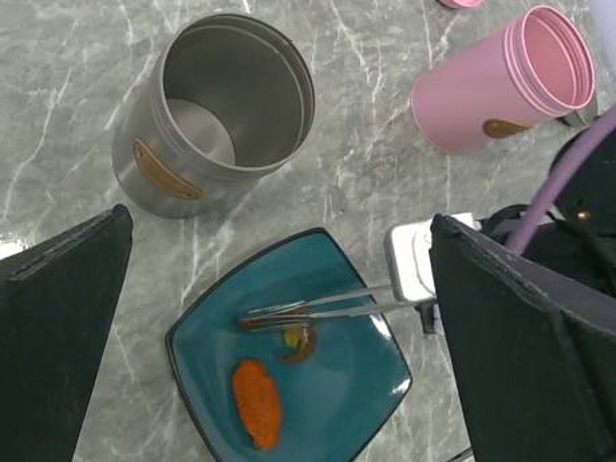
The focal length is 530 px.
the teal plate at (342, 395) camera distance: 449 millimeters
sideways alignment to the teal plate at (342, 395): Right: 42 millimeters
